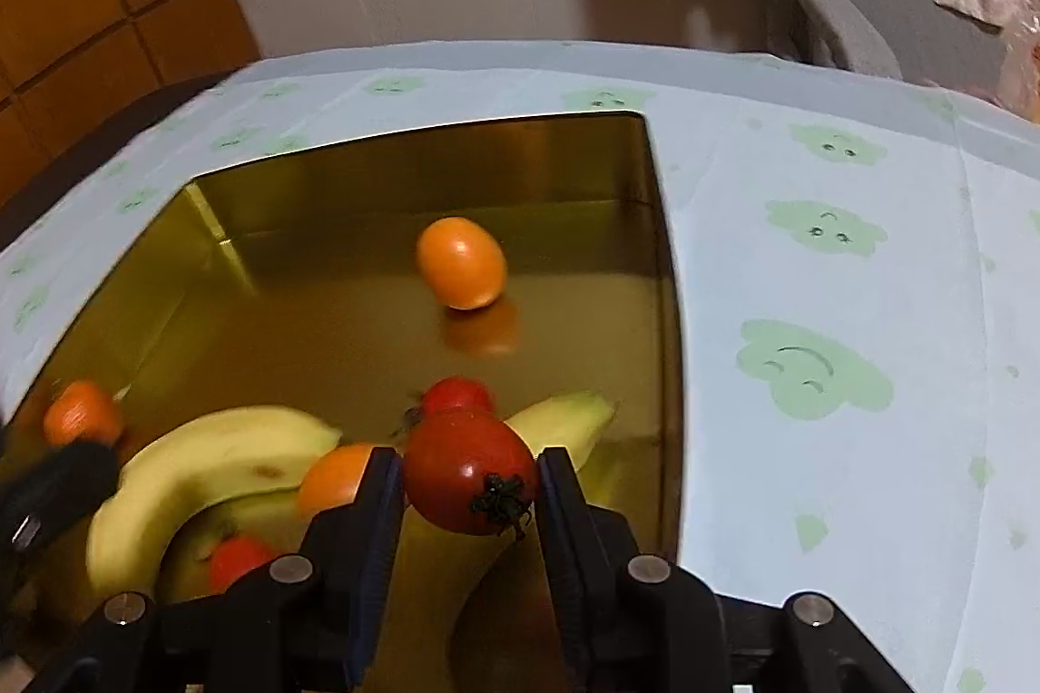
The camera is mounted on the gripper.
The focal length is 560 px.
If the image is split into two equal columns numbered 0 and 1 from the left, which holds the red tomato @ (240, 554), column 1 or column 0? Column 0
Which edge of the image, right or left, should be trimmed inward to remove the red tomato @ (240, 554) while keeping the small orange @ (461, 264)? Left
Reading the image line by line, starting at the top like a page of text, which of the small orange @ (461, 264) or the red tomato @ (240, 554) comes later? The red tomato
If you set aside whichever of the cherry tomato @ (471, 476) and the small orange @ (461, 264) is farther from the camera, is the cherry tomato @ (471, 476) what remains? Yes
Were the photo printed and hung upside down on a wall, which of the small orange @ (461, 264) or the cherry tomato @ (471, 476) would be seen nearer the ceiling? The cherry tomato
If the camera moved only as far as the red tomato @ (240, 554) is away, would it still fall short of the cherry tomato @ (471, 476)? No
